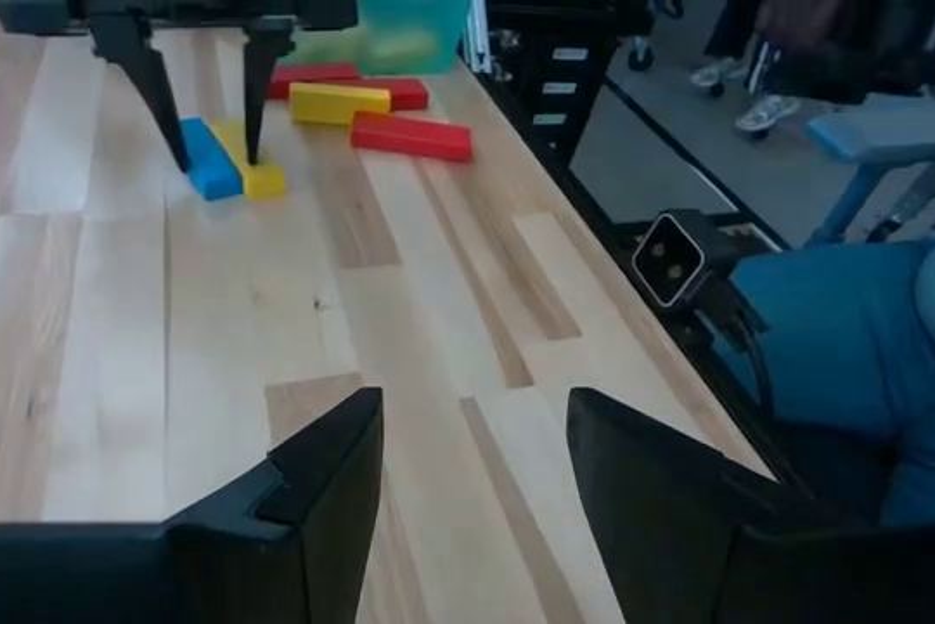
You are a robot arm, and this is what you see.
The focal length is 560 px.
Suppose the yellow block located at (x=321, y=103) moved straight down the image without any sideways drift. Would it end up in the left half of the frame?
Yes.
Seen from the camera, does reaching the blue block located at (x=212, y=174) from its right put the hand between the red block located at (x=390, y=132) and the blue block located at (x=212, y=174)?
Yes.
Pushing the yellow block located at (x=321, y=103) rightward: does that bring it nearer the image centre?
Yes.
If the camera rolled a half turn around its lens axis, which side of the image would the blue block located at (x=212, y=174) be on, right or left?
Right.
